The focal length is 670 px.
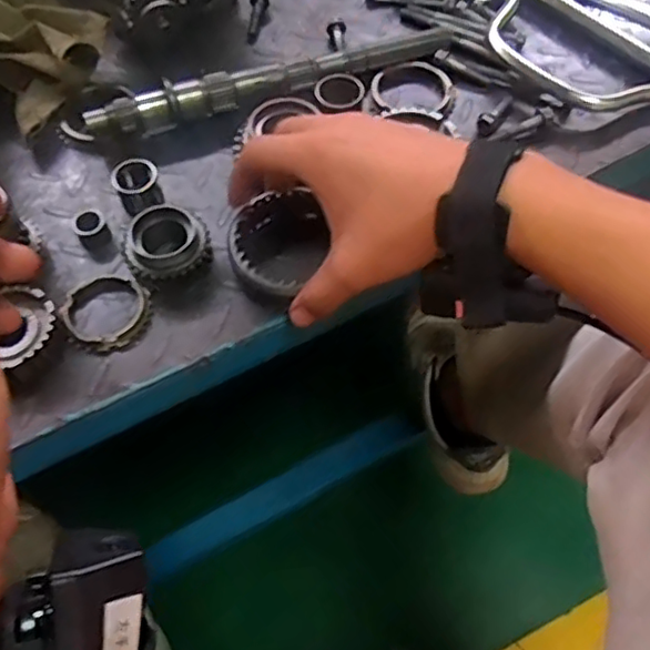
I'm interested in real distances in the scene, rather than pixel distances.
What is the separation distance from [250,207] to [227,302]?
62mm

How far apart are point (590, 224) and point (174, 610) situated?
794 mm

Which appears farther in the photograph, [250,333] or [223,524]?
[223,524]

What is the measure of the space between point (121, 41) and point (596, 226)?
41.5cm

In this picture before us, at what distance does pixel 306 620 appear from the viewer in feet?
3.185

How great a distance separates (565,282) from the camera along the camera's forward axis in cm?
31.1

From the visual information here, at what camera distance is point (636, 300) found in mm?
301

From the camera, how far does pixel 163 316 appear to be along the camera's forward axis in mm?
421

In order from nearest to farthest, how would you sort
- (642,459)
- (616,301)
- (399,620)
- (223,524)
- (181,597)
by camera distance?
(616,301) → (642,459) → (223,524) → (181,597) → (399,620)

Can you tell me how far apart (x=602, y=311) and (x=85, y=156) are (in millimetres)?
366

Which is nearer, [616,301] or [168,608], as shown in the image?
[616,301]

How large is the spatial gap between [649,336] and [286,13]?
15.86 inches

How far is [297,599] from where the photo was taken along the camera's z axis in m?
0.980

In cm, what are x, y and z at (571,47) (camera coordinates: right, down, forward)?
(19.9, -22.4, 53.9)

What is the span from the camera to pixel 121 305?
418 mm

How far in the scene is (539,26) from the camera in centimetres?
55.2

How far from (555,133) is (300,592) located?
75.8cm

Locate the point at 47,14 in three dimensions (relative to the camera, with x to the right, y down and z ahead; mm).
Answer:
(-205, -229, 493)

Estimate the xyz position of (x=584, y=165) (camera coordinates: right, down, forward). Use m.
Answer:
(0.184, -0.113, 0.475)

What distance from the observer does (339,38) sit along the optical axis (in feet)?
1.748

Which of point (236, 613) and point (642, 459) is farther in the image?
point (236, 613)

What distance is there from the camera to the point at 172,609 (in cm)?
88.7

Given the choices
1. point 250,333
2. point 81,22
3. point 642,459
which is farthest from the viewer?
point 81,22
